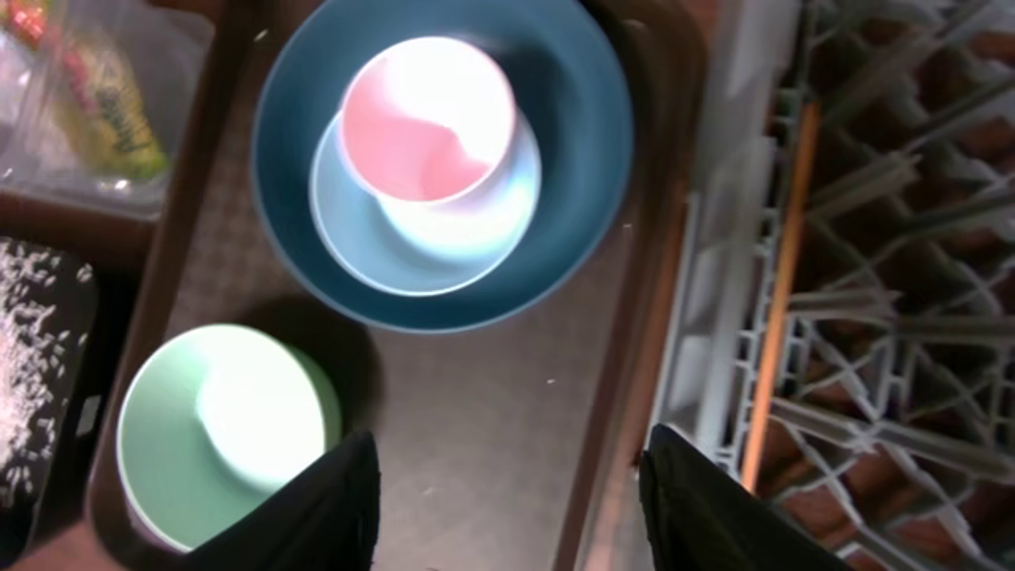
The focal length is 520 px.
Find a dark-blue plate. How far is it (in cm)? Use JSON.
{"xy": [541, 37], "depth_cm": 28.2}
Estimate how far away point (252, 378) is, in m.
0.311
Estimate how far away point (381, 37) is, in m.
0.296
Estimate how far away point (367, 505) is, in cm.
8.7
